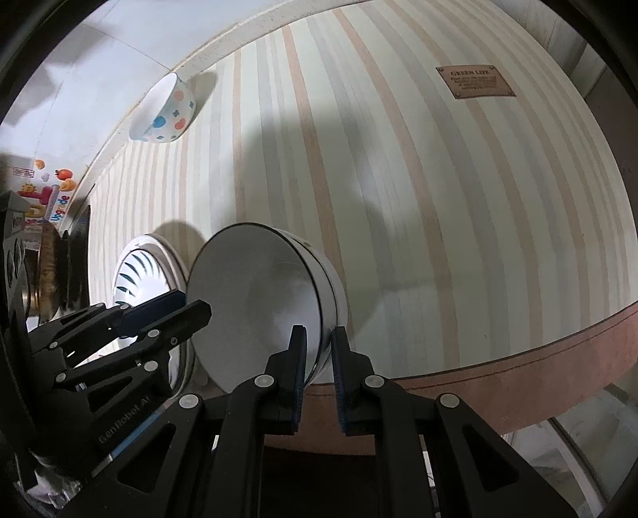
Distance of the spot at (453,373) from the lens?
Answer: Approx. 17.3 cm
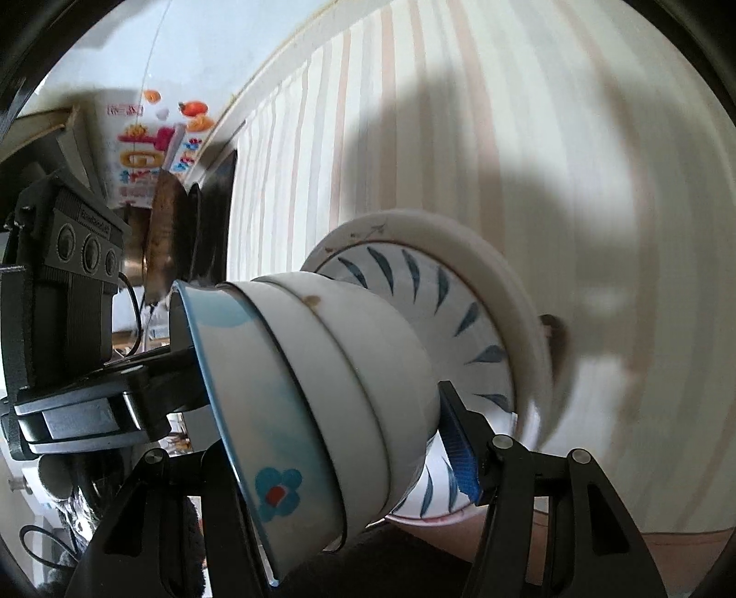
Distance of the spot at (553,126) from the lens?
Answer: Approx. 12.1 cm
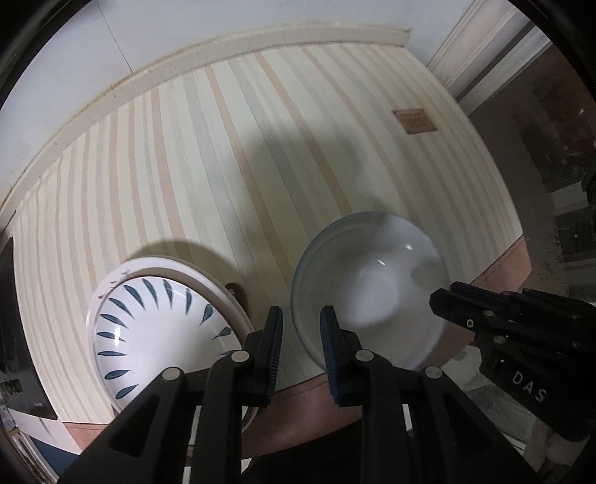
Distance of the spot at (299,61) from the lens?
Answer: Approx. 27.6 cm
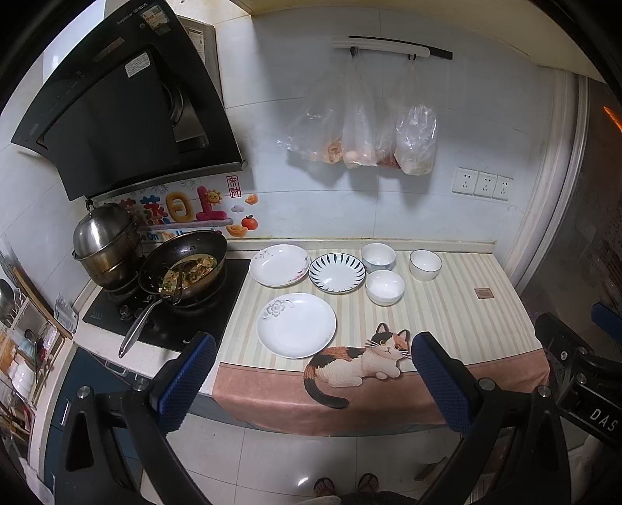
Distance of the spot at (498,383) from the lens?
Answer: Approx. 41.8 cm
